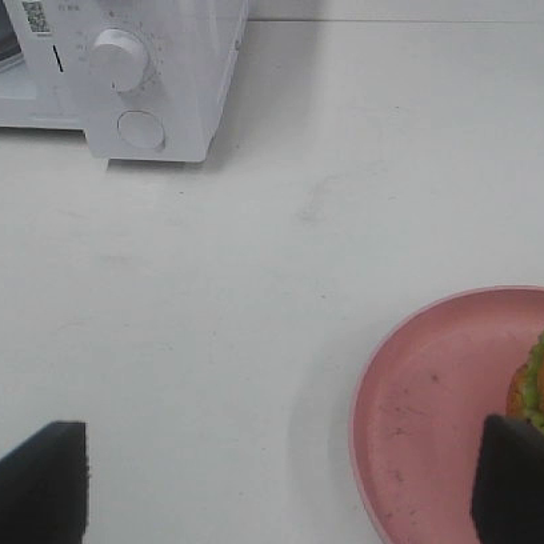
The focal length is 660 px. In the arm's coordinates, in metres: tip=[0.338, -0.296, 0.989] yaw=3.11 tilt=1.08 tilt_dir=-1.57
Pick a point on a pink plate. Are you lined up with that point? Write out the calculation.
Pink plate: at (428, 415)
Going straight down, the gripper lands: below the image
Gap right in the image ≈ 0.081 m
Gap up in the image ≈ 0.144 m
Image right, in the arm's axes = (cos(yaw), sin(yaw)) = (cos(3.11), sin(3.11)) = (-1.000, 0.032)
Image up, in the arm's axes = (-sin(yaw), cos(yaw)) = (-0.032, -1.000)
Move = gap right * image right + gap up * image up = 0.081 * (-1.000, 0.032) + 0.144 * (-0.032, -1.000) = (-0.086, -0.141) m
Goal = tip + move = (0.338, -0.296) + (-0.086, -0.141) = (0.252, -0.437) m
Length of the move = sqrt((-0.086)^2 + (-0.141)^2) = 0.165 m
Lined up (within 0.02 m)? 0.165 >= 0.02, so no
